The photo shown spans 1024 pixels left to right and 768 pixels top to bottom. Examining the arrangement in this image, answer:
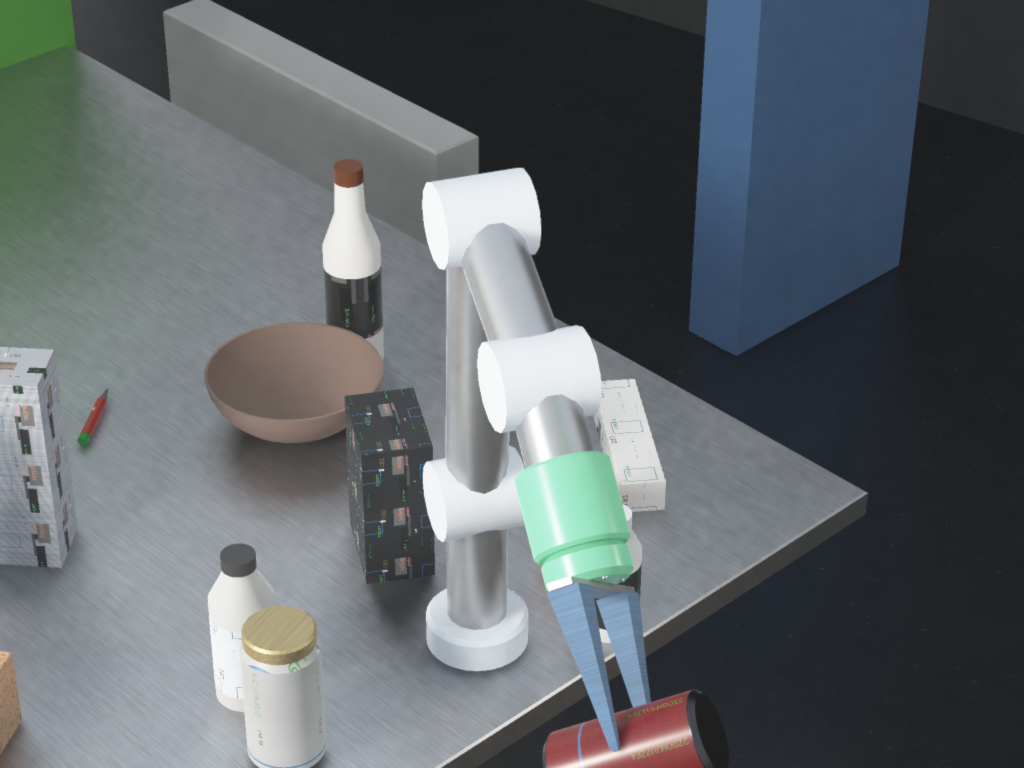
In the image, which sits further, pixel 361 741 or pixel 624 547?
pixel 361 741

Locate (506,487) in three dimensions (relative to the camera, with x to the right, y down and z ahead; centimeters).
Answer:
(-0.5, 8.8, 193.5)

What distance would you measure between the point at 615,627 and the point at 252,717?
35.1 centimetres

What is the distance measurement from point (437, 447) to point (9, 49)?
1046mm

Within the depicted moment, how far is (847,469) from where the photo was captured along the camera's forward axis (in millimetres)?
3482

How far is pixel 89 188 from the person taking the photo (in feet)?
8.997

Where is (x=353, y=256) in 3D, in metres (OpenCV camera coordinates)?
(-0.162, -0.131, 2.338)

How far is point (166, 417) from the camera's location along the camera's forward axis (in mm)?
2345

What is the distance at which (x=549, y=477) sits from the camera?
1674mm

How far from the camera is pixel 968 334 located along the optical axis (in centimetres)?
379.9

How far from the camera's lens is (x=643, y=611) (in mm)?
2091

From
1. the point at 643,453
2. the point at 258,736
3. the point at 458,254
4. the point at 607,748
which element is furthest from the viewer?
the point at 643,453

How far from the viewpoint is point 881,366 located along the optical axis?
3.718 metres

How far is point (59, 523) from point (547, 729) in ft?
3.431

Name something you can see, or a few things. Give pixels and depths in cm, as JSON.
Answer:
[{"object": "jar", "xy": [283, 688], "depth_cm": 185.2}, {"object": "marker", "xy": [93, 419], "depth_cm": 232.3}]

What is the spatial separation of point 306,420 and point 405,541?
0.668 feet

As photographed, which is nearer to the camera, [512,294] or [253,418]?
[512,294]

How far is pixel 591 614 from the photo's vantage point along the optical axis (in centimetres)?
163.7
